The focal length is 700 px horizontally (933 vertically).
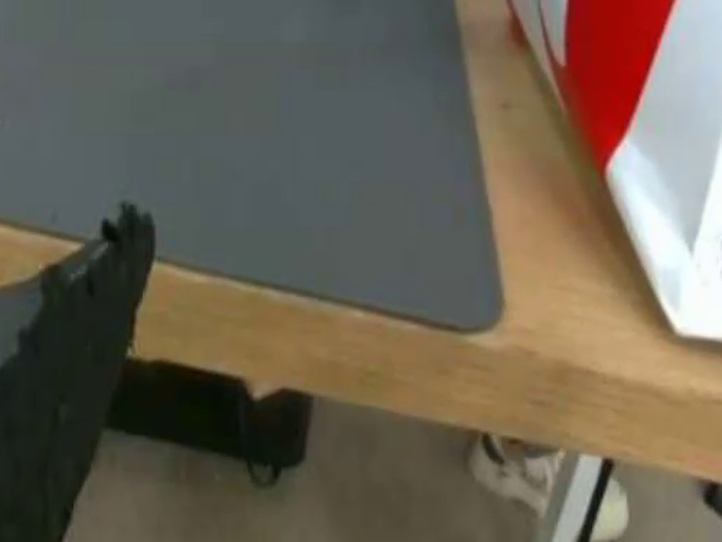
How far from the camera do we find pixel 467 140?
0.278 meters

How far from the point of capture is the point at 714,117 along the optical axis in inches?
7.21

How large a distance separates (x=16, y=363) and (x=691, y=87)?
174mm

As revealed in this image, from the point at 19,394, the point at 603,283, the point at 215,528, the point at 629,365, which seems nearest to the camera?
the point at 19,394

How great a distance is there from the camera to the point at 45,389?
0.306 ft

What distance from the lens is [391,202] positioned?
0.229 m

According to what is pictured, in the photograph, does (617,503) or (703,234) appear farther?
(617,503)

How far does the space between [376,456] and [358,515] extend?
12.0cm

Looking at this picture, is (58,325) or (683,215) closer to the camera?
(58,325)

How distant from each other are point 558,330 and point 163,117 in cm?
14.7

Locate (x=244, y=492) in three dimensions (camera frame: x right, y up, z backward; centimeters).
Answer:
(-19.6, -27.6, -118.6)

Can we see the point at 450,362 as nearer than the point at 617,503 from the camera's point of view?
Yes

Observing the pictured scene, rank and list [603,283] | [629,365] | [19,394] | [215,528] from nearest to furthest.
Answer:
1. [19,394]
2. [629,365]
3. [603,283]
4. [215,528]

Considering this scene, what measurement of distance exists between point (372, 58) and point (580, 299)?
16.4 cm

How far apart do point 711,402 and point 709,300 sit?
2.2 centimetres

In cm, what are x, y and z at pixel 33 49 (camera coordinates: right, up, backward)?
(-12.7, 6.5, -27.1)

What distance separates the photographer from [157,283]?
0.186 meters

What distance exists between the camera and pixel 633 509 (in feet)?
4.280

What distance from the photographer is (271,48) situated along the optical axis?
0.318 metres

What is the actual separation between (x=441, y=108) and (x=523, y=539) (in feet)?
3.415

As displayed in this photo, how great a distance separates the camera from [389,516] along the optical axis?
3.963 feet

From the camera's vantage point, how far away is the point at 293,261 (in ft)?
0.641

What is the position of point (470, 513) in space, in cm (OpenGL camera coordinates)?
(19.4, -32.2, -124.3)
